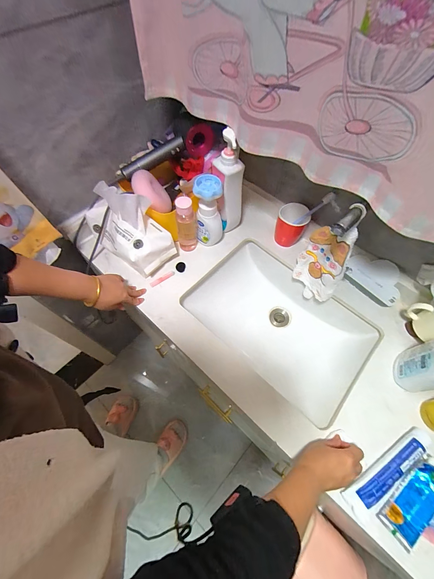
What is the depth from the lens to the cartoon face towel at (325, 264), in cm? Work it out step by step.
Edge pixels: (330, 227), (305, 298)
Actual span parallel to the image plane ≈ 17.9 cm
Apparent span = √((330 − 305)² + (298 − 227)²) = 75 px
Focal length ≈ 250 px
Distance = focal length × actual span / apparent span = 250 × 17.9 / 75 = 59.7 cm
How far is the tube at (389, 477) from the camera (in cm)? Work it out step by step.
Edge pixels: (351, 509), (428, 436)
Actual span parallel to the image plane ≈ 19.6 cm
Apparent span = √((428 − 351)² + (509 − 436)²) = 106 px
Distance = focal length × actual span / apparent span = 250 × 19.6 / 106 = 46.2 cm
